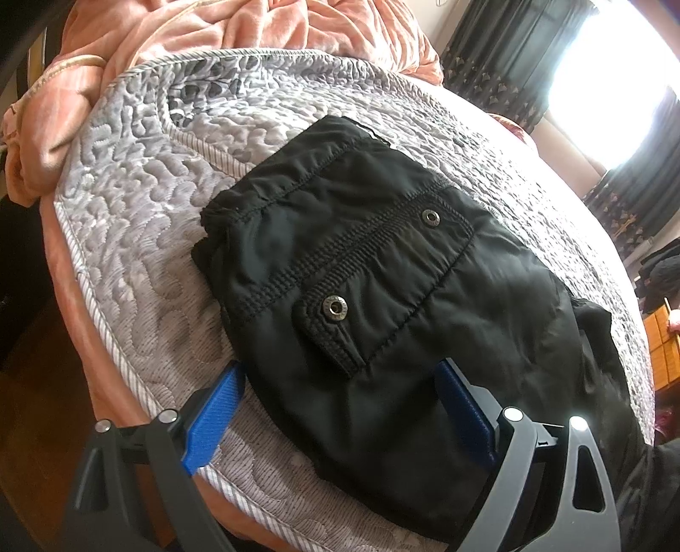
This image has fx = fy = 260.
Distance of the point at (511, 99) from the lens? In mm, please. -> 1769 mm
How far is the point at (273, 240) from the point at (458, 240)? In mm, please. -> 106 mm
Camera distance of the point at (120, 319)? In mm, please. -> 110 mm
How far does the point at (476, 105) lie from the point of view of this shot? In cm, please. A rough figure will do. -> 208 cm
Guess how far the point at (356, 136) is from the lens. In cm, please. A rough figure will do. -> 16 cm
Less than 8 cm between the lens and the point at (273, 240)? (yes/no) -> no
